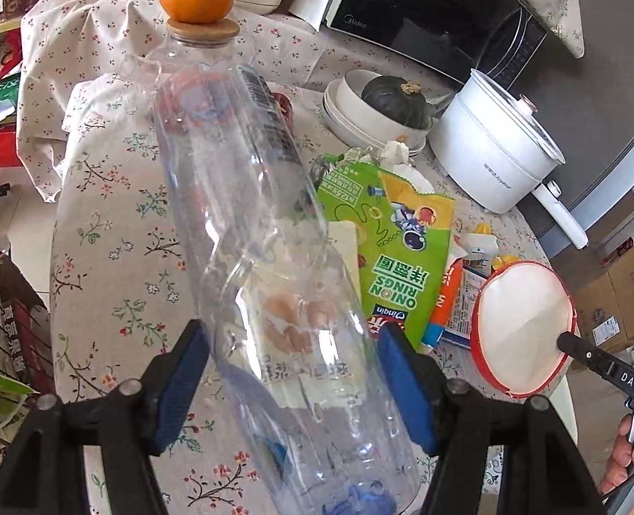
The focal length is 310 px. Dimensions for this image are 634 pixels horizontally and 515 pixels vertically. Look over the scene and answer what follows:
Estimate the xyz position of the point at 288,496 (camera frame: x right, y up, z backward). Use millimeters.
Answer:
(-7, -77, -76)

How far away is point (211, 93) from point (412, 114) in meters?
0.338

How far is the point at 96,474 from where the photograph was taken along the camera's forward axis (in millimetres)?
125

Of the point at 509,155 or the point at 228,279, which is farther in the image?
the point at 509,155

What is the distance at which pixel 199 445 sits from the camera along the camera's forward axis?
6.72 inches

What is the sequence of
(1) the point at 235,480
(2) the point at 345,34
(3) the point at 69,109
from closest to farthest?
(1) the point at 235,480, (3) the point at 69,109, (2) the point at 345,34

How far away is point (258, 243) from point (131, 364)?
165mm

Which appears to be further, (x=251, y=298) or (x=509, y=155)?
(x=509, y=155)

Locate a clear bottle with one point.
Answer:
(265, 254)

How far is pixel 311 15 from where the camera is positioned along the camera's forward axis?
406 millimetres

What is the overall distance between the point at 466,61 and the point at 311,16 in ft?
1.050

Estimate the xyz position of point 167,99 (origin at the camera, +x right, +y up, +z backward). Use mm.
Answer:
(-60, 64, -102)

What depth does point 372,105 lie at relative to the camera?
0.371 meters

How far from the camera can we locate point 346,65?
0.466m

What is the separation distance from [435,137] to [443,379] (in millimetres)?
516

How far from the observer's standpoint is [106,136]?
264mm

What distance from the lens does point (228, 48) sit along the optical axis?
0.268 m

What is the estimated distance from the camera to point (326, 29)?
41.0cm
